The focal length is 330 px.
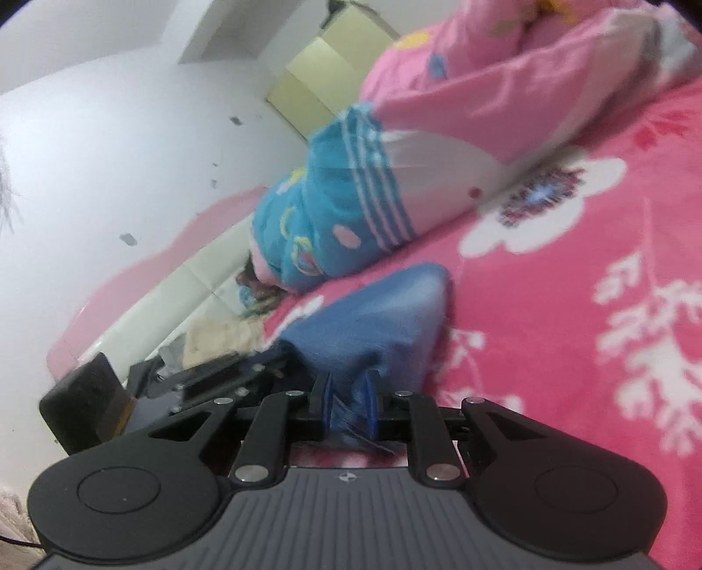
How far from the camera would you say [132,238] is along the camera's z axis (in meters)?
1.257

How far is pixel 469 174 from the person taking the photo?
408mm

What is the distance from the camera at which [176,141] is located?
158.0cm

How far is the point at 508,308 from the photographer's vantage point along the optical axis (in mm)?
232

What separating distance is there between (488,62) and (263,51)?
112.68 inches

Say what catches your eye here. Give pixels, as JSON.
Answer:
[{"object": "jeans", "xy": [373, 325]}]

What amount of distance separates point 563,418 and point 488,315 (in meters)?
0.130

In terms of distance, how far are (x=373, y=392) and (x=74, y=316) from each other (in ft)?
4.652

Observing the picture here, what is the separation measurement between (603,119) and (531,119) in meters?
0.128

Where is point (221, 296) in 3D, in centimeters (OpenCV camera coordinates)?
(-56.5, -2.4, 136.8)

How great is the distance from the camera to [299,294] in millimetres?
948

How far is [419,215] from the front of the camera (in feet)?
1.627

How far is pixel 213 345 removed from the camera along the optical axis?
0.830 metres

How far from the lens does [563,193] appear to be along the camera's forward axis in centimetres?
30.1

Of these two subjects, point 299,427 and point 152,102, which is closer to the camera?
point 299,427

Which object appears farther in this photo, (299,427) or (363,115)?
(363,115)

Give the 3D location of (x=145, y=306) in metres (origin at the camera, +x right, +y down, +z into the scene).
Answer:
(-0.827, 0.017, 1.144)

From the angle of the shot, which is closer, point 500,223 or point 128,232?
point 500,223
